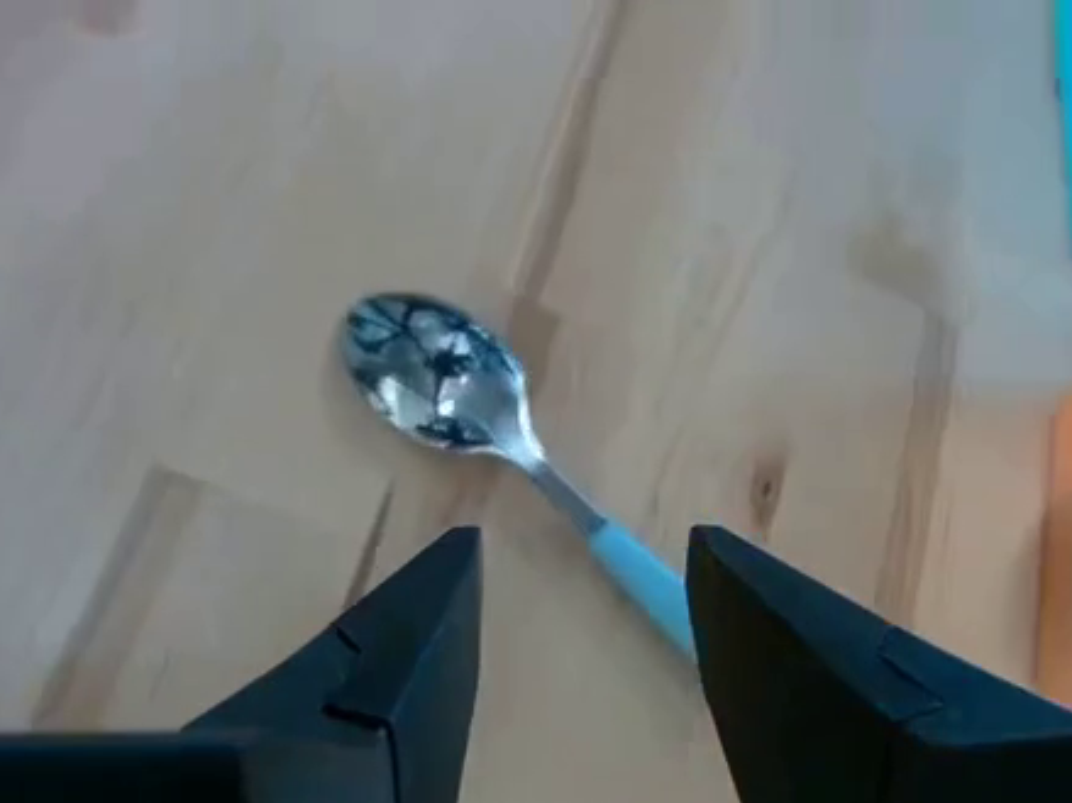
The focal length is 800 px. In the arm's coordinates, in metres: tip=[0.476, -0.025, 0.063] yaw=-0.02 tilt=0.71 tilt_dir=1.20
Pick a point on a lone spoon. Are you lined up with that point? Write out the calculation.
Lone spoon: pixel (482, 421)
Spot straight below the gripper: (497, 612)
Gap right in the picture ~ -0.006 m
Gap up in the picture ~ 0.038 m
Picture right, in the arm's axes = (cos(yaw), sin(yaw)) = (cos(-0.02), sin(-0.02)) = (1.000, -0.020)
Picture up, in the arm's axes = (-sin(yaw), cos(yaw)) = (0.020, 1.000)
Move = gap right * picture right + gap up * picture up = -0.006 * (1.000, -0.020) + 0.038 * (0.020, 1.000) = (-0.005, 0.038) m
Goal = tip + move = (0.476, -0.025) + (-0.005, 0.038) = (0.471, 0.013) m
Length of the move = sqrt((-0.005)**2 + 0.038**2) = 0.038 m
Lined up (within 0.02 m)? 0.038 >= 0.02, so no
